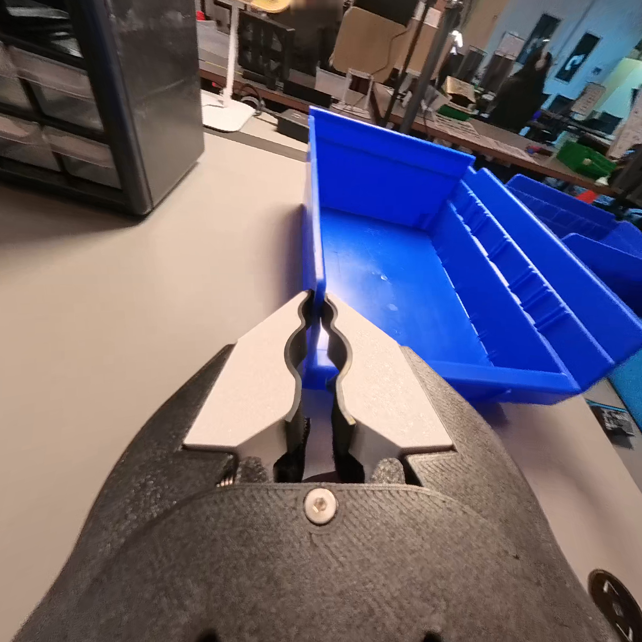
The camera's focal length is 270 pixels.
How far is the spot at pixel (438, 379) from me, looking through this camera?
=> Roughly 8.4 cm.
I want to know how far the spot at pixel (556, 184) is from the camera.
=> Roughly 230.0 cm.
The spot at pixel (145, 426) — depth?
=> Roughly 6.8 cm.
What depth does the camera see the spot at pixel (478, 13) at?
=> Roughly 417.7 cm.
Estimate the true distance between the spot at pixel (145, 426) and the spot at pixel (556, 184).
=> Roughly 325.8 cm.
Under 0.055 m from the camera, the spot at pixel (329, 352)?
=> No.
